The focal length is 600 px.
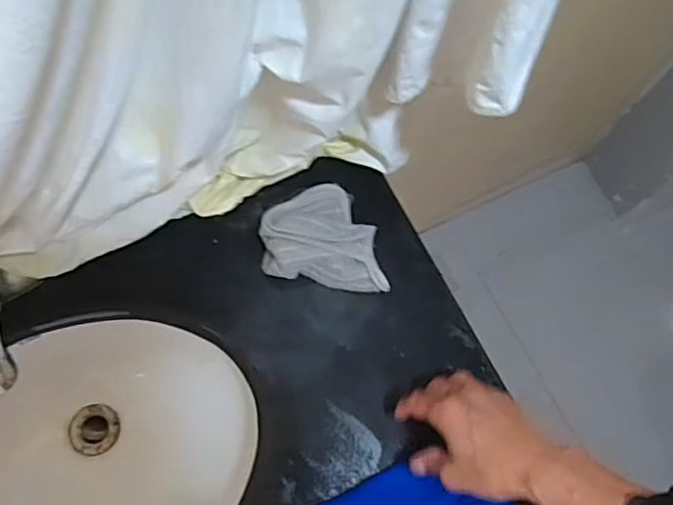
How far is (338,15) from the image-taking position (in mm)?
402

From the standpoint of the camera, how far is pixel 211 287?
0.65m

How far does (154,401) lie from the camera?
29.84 inches

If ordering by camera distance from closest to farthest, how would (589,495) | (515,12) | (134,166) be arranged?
(515,12)
(589,495)
(134,166)

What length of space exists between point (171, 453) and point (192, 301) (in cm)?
22.7

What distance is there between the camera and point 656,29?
1289 mm

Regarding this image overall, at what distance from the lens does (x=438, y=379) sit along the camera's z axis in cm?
56.9

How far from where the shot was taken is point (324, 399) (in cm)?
61.2

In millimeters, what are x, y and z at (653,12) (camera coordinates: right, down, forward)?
(665, -504, 1273)

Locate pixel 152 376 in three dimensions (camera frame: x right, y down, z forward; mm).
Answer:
(-236, 159, 764)

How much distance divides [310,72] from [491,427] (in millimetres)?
313

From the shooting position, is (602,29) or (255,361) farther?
(602,29)

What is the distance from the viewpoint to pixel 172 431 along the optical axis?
753 mm

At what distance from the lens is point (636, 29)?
4.354ft

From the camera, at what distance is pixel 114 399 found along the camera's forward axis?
2.449 feet

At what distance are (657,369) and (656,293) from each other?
198 millimetres

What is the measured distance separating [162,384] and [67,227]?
0.890ft

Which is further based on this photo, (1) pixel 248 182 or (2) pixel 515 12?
(1) pixel 248 182

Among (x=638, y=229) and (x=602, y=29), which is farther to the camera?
(x=638, y=229)

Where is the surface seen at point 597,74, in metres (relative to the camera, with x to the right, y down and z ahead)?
(0.626, -0.427, 1.451)

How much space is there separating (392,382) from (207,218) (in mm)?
265

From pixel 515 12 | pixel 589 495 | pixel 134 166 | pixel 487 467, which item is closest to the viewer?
pixel 515 12

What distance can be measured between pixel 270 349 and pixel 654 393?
1.32 m
